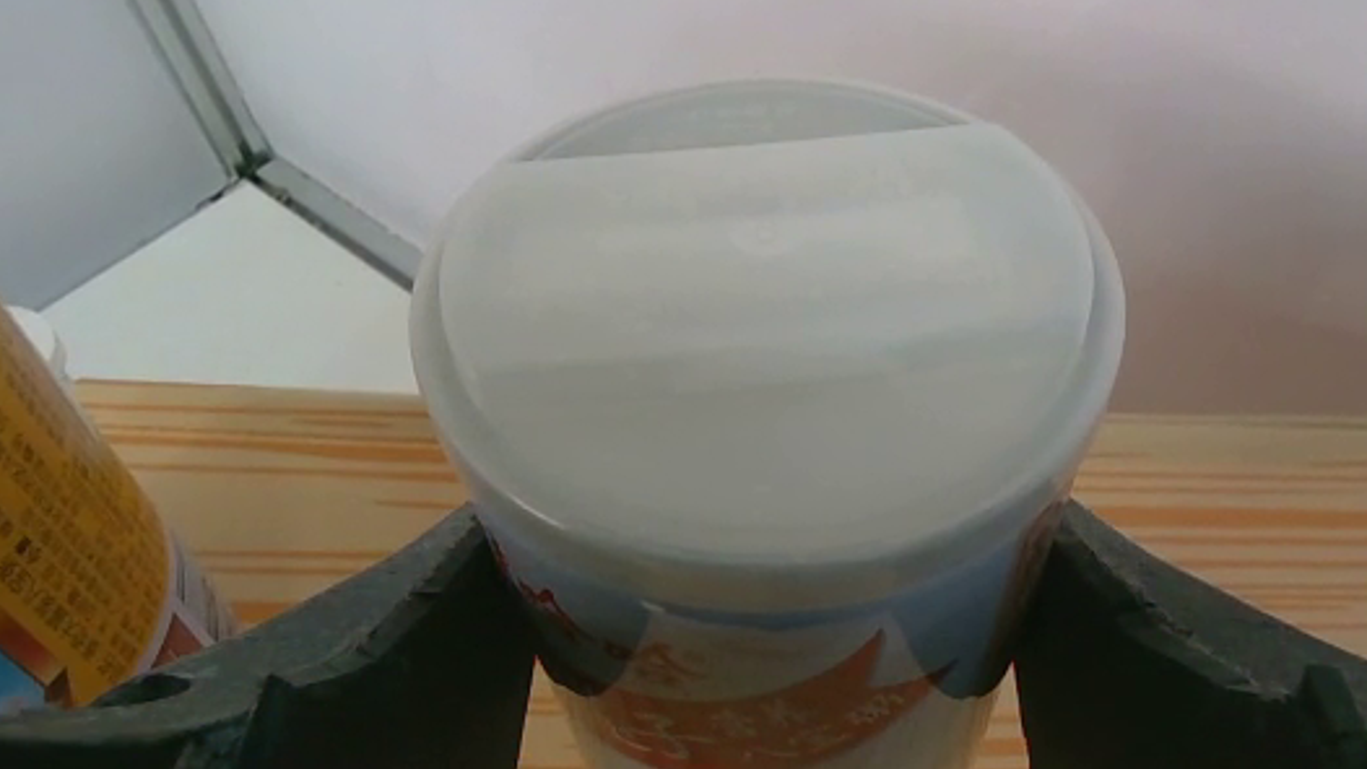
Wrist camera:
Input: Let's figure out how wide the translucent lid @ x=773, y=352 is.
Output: It's about 5.8 centimetres across.
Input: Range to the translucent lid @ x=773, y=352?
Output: Around 8.7 centimetres.
